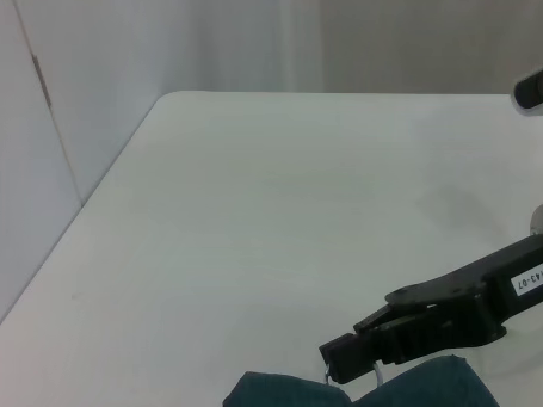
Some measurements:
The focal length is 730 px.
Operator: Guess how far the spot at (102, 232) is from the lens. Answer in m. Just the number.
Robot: 0.612
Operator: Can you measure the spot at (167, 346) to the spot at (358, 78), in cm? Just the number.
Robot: 100.3
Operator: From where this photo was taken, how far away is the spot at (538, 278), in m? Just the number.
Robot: 0.393
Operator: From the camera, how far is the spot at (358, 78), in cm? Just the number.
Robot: 142.0
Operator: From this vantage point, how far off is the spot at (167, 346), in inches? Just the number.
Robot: 20.1
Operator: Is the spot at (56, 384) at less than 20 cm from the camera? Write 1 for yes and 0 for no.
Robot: 0
